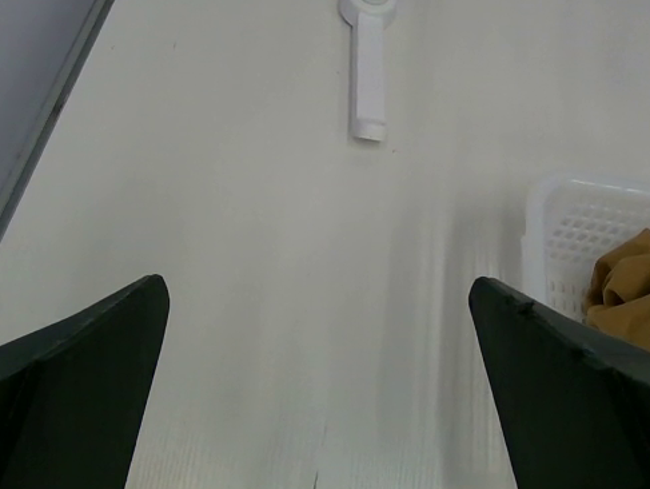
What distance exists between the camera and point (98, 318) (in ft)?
0.35

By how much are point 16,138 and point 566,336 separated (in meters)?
0.54

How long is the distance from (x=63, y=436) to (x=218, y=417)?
0.31 m

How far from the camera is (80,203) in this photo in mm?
441

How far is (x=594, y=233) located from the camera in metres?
0.42

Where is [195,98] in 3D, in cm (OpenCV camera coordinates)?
(-12.5, -14.1, 49.7)

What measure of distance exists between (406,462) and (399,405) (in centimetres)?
4.1

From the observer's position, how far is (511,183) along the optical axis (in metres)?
0.50

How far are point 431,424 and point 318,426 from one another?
0.286ft

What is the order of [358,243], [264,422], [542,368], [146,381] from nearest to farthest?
[542,368] → [146,381] → [264,422] → [358,243]

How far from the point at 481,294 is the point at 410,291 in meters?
0.30

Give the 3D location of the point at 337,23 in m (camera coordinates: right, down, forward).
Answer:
(0.013, -0.242, 0.558)

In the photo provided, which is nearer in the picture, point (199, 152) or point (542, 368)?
point (542, 368)

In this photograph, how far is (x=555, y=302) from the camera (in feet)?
1.48

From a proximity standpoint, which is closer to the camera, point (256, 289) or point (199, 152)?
point (256, 289)

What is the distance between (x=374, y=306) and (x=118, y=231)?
0.730 ft

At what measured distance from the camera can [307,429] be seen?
0.39 m

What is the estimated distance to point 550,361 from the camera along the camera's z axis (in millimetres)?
99

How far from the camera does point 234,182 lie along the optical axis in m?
0.47

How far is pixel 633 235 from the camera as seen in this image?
1.372ft

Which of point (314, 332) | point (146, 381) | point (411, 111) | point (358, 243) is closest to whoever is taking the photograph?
point (146, 381)

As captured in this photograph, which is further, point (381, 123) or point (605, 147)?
point (605, 147)

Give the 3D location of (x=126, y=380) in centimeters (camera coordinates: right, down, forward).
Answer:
(-4.5, 3.1, 11.9)
